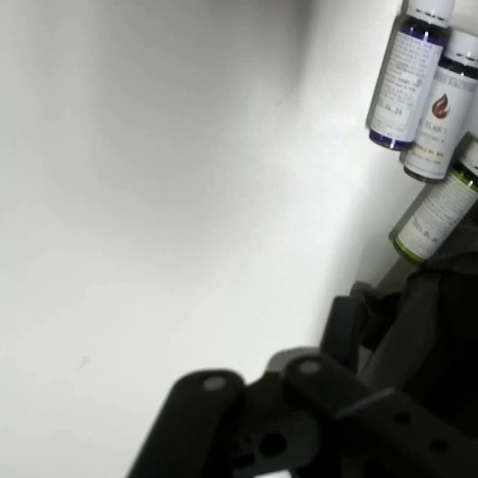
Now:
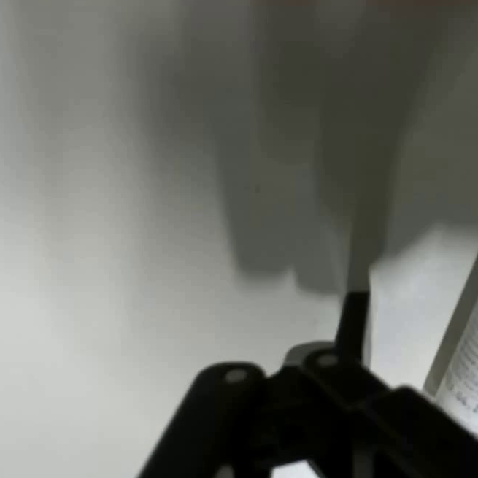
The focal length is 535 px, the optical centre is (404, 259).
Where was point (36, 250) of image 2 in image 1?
[135, 17]
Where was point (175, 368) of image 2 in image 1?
[214, 106]
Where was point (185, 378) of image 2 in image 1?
[220, 114]
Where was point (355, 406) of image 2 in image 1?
on the gripper
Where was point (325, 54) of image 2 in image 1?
out of view
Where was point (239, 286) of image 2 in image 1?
[255, 45]
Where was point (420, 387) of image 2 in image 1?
[364, 121]
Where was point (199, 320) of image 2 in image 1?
[230, 69]
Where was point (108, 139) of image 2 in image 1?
out of view
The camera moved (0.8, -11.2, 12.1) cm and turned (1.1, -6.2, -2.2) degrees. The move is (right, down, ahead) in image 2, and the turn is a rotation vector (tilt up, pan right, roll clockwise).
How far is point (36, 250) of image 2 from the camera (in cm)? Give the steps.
Same point in image 1: (135, 17)
Lens distortion: small
Corrected for the turn = (135, 17) rotated by (-1.1, 6.2, 2.2) degrees = (215, 31)
Shift in y = 31 - 250 = -219 px
Pixels from centre = 31 - 259 = -228 px
Depth = (focal length × move down - pixels from centre × move ahead) / shift = (535 × (-11.2) - (-228) × 12.1) / (-219) = (-5992 - (-2758.8)) / (-219) = -3233.2 / (-219) = 14.8 cm
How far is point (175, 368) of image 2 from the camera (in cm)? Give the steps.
Same point in image 1: (214, 106)
Lens distortion: small
Corrected for the turn = (214, 106) rotated by (-1.1, 6.2, 2.2) degrees = (283, 116)
Shift in y = 116 - 368 = -252 px
Pixels from centre = 116 - 259 = -143 px
Depth = (focal length × move down - pixels from centre × move ahead) / shift = (535 × (-11.2) - (-143) × 12.1) / (-252) = (-5992 - (-1730.3)) / (-252) = -4261.7 / (-252) = 16.9 cm
